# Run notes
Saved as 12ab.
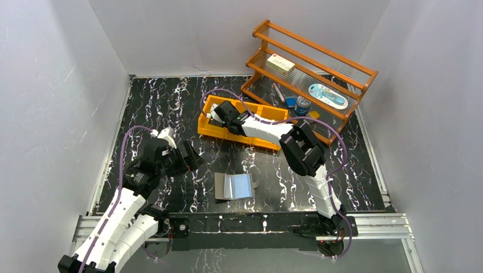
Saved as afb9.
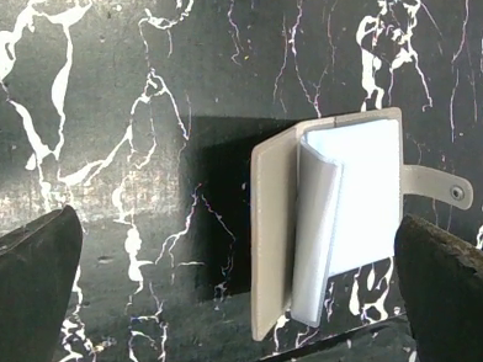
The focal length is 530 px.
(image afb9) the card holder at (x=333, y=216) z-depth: 271 millimetres
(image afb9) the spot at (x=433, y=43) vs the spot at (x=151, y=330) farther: The spot at (x=433, y=43)
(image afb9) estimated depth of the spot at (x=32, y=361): 119 millimetres
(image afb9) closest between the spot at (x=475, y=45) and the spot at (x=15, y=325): The spot at (x=15, y=325)
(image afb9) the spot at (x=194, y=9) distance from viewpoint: 271 millimetres
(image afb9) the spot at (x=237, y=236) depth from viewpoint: 312 millimetres
